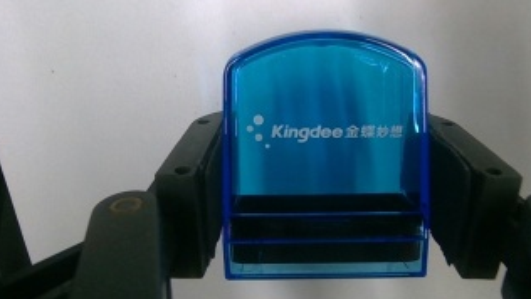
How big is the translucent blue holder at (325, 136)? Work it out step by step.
True span ≈ 5.5 cm
Edge pixels: (325, 32), (325, 276)
Span in the image = 276 - 32 = 244 px
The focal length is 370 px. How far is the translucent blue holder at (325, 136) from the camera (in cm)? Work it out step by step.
Depth = focal length × true span / span in the image = 370 × 5.5 / 244 = 8.3 cm
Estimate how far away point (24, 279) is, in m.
0.06
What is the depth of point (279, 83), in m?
0.08
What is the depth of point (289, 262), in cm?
8.4
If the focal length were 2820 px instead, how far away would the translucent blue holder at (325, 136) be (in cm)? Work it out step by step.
Depth = focal length × true span / span in the image = 2820 × 5.5 / 244 = 63.6 cm
